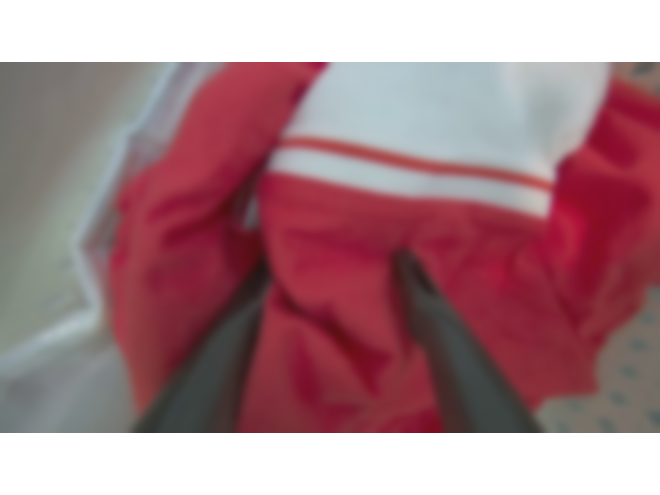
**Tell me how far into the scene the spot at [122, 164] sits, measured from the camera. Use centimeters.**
approximately 11.8 centimeters

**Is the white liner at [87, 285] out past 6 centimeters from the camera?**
yes

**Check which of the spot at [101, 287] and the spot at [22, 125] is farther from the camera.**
the spot at [101, 287]

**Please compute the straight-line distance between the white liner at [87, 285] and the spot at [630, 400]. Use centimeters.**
approximately 22.0 centimeters

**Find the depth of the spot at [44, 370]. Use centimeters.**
approximately 10.3 centimeters

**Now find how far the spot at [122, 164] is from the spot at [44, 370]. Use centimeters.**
approximately 8.9 centimeters

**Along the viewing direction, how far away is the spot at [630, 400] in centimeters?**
approximately 9.8 centimeters

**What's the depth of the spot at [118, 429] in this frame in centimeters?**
approximately 12.7 centimeters

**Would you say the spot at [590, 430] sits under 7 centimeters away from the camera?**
no

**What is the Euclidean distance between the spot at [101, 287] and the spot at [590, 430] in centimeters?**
approximately 20.9 centimeters

